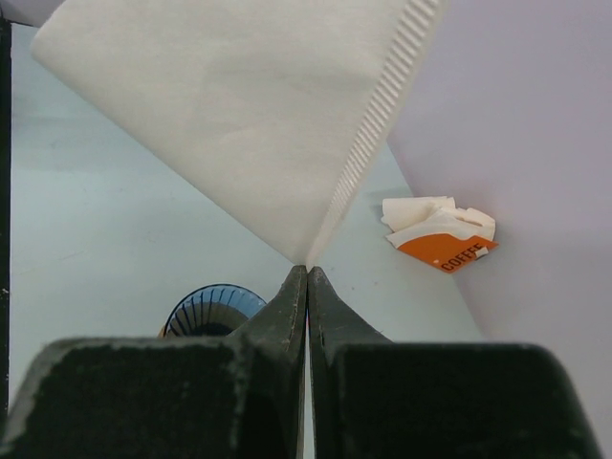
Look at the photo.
what is distance of the dripper located at column 205, row 308 to the camera
Answer in centimeters. No need to be exact. Digits only. Answer: 33
distance from camera to the spot at pixel column 68, row 434 (centimeters)? No need to be exact. Digits only. Answer: 3
the camera and the filter located at column 250, row 105 less than 8.5 centimetres apart? Return a boolean. Answer: false
Which is at less depth: the spot at pixel column 51, row 185 or the spot at pixel column 480, row 96? Answer: spot at pixel column 51, row 185
distance the dripper located at column 205, row 308 and the filter located at column 250, row 105
Answer in centimeters. No need to be exact. Digits only. Answer: 21
